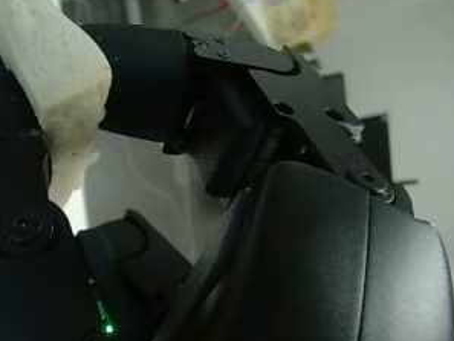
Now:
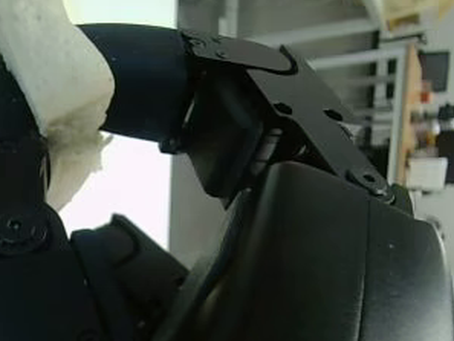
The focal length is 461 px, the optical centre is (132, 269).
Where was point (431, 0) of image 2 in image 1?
[313, 30]
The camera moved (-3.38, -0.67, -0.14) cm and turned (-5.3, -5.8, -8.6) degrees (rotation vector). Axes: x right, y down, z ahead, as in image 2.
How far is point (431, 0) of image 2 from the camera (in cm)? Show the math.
In image 1: (313, 30)
Lens distortion: small
With the camera's turn undone = (313, 30) rotated by (5.3, 5.8, 8.6) degrees = (422, -4)
Shift in x = 422 − 431 = -9 px, too small to triangulate
Estimated depth ≈ 216.5 cm
